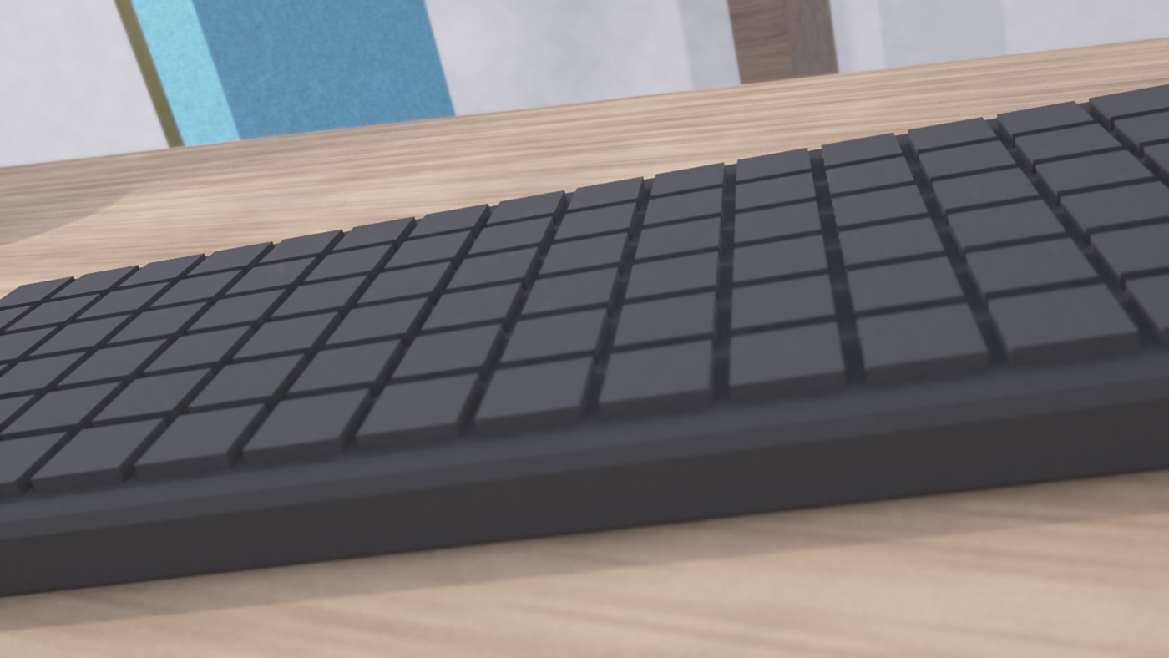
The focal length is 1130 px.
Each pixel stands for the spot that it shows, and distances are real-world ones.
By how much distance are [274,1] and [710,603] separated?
5.331 feet

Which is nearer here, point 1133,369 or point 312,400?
point 1133,369

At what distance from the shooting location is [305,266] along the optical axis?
25.8 centimetres

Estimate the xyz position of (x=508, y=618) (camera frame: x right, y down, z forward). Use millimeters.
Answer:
(-10, 38, 150)

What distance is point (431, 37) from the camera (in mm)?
1942

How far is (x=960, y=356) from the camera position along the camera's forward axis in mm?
153

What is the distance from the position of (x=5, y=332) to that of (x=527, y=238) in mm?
127

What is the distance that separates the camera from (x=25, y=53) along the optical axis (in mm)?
3130

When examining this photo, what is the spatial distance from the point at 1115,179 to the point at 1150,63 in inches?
5.66

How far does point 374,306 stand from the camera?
22.3 centimetres

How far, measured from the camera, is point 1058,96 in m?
0.307

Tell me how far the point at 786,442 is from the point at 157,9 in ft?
5.122

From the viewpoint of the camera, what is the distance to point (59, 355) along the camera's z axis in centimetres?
24.2

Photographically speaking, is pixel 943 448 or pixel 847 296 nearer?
pixel 943 448

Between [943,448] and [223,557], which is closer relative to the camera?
[943,448]

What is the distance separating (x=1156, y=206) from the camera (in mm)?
184

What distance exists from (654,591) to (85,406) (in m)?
0.119

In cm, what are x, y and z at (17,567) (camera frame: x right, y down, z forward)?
(-9.0, 3.8, 17.9)

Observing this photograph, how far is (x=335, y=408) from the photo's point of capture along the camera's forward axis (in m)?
0.182

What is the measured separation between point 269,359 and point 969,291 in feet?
0.404

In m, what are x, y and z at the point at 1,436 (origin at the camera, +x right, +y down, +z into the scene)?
(-0.105, 0.019, 0.205)
